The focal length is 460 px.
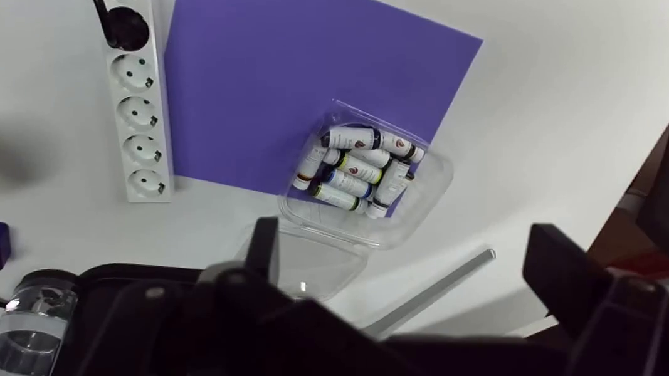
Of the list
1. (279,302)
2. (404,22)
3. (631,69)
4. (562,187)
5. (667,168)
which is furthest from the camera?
(667,168)

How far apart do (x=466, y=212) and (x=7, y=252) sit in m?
0.607

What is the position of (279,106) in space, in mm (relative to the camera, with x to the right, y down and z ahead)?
(-63, -94, 523)

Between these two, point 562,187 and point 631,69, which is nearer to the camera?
point 631,69

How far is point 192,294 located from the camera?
0.115 meters

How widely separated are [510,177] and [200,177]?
0.420 metres

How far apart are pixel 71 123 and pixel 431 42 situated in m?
0.405

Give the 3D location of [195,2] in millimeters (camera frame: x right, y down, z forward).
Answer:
(-137, -182, 446)

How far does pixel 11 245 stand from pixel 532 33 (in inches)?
26.73

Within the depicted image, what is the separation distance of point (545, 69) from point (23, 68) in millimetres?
577

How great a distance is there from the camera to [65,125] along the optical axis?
491mm

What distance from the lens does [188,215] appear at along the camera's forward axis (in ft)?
1.928

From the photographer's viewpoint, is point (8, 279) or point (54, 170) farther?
point (8, 279)

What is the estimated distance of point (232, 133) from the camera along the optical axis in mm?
531

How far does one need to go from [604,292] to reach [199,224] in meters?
0.538

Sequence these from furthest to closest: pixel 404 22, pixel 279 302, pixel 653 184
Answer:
pixel 653 184 → pixel 404 22 → pixel 279 302

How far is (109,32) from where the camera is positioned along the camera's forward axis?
0.391 m

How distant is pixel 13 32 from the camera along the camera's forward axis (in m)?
0.430

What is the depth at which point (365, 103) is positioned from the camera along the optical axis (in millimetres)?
541

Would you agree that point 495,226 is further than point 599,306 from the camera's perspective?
Yes

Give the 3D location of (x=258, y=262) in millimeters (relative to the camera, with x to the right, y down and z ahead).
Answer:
(-21, 20, 125)

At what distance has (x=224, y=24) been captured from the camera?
1.516 ft

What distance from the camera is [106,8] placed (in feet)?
1.312
